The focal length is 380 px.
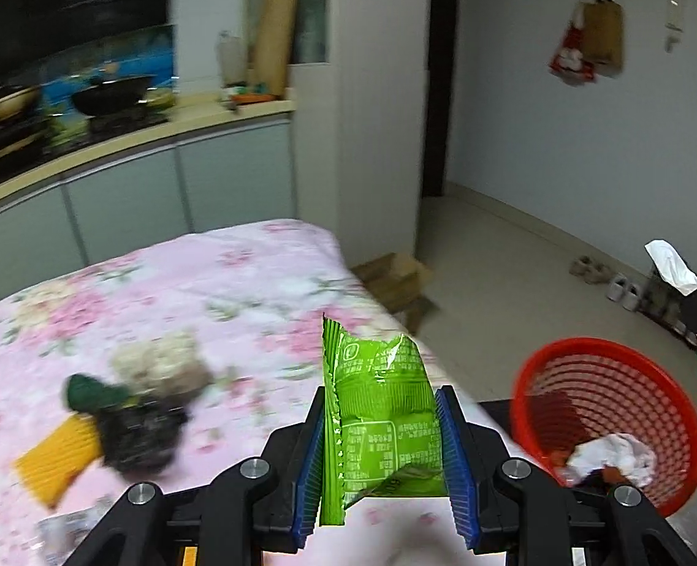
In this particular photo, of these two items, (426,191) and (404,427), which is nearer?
(404,427)

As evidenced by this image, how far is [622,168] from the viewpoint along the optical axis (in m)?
1.45

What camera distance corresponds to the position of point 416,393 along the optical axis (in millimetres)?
98

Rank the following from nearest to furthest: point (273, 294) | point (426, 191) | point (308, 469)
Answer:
point (308, 469)
point (273, 294)
point (426, 191)

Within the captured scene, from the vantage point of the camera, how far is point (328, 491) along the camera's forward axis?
0.09 meters

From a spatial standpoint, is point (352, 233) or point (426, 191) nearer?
point (352, 233)

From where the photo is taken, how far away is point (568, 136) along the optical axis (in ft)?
5.42

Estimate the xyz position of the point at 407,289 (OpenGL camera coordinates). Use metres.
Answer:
(0.189, -0.020, -1.193)

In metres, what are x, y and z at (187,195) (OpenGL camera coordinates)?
(-0.498, 0.272, -1.071)

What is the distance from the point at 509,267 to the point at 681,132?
3.702 ft

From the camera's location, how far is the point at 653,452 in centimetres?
26.4

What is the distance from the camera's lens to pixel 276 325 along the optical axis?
0.33m

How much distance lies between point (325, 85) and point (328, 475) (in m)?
1.03

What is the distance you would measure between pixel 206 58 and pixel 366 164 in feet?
3.08

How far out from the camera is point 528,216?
6.752ft

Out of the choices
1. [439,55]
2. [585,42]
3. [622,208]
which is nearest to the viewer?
[585,42]

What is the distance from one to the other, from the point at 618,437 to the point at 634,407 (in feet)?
0.12

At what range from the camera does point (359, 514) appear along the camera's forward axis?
0.621 feet

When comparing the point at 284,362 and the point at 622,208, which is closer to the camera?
the point at 284,362

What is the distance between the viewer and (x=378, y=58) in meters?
0.91

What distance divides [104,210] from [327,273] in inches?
35.31

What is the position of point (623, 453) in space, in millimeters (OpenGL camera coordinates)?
(287, -177, -289)

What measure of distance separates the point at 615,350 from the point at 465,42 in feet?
7.53
